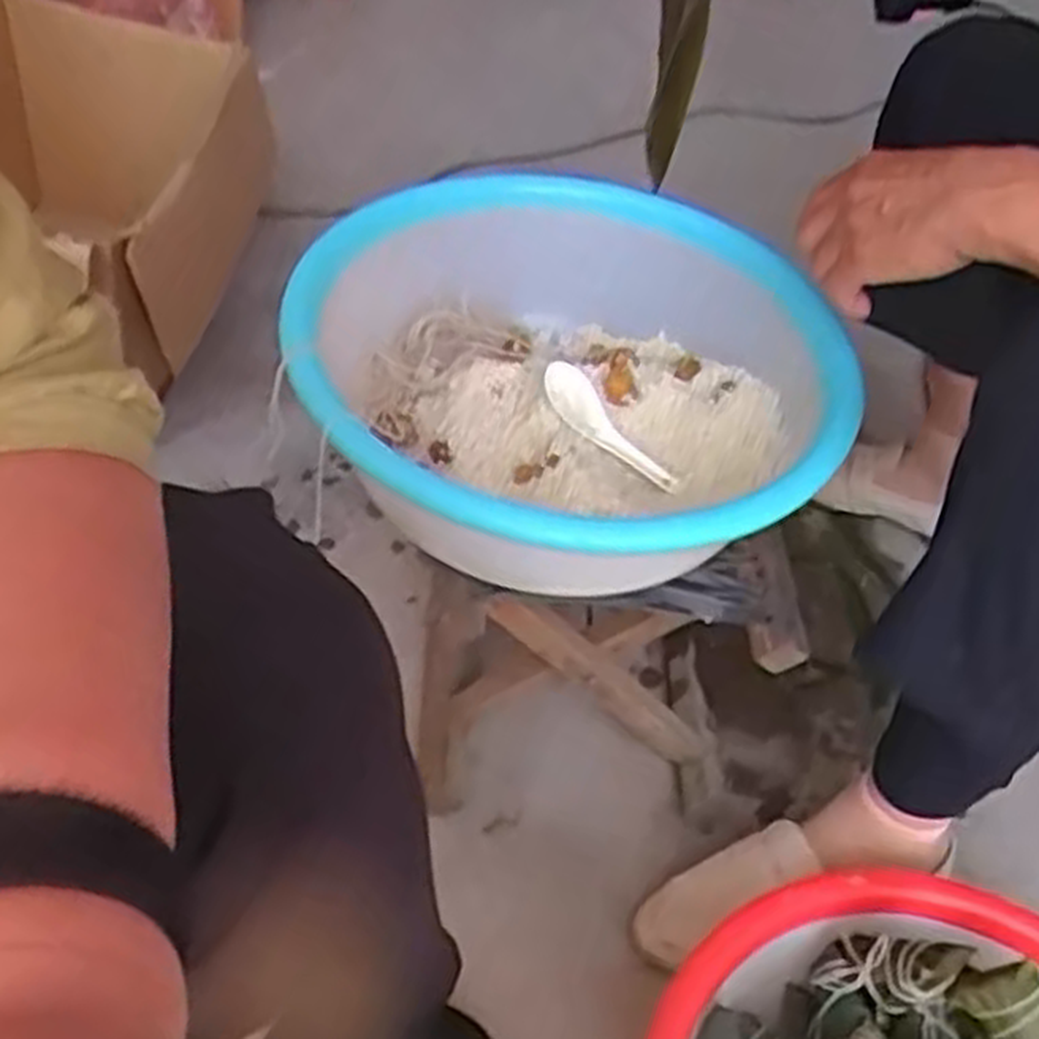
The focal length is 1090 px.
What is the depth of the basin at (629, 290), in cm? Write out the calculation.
Edges: (285, 375), (862, 375)
Physical span ≈ 38.4 cm
Apparent span = 862 − 285 = 577 px
Depth = focal length × physical span / apparent span = 1090 × 38.4 / 577 = 72.5 cm
